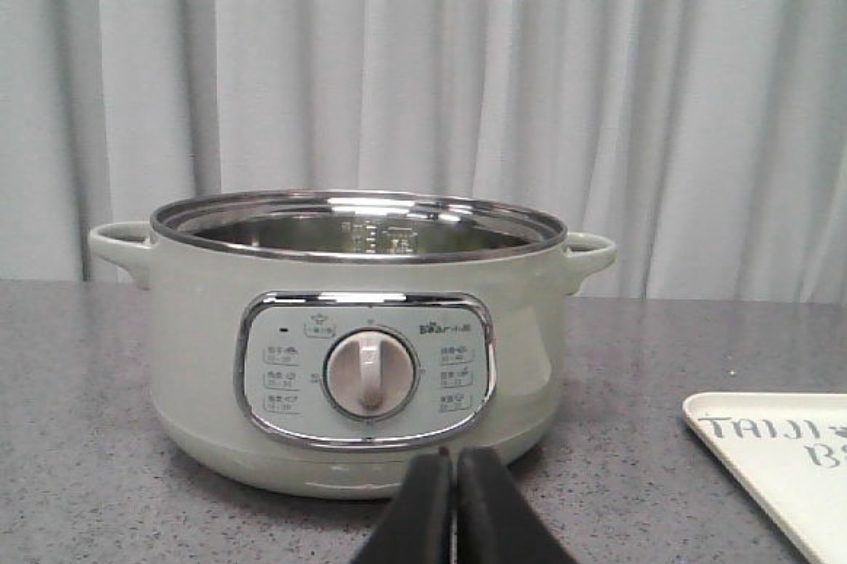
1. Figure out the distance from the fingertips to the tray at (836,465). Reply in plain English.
Measured at the fingertips, my distance to the tray at (836,465) is 38.7 cm.
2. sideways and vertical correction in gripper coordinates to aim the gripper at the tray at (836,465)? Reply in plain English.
The in-plane displacement from the gripper axis to the tray at (836,465) amounts to 23.4 cm to the right and 16.6 cm down.
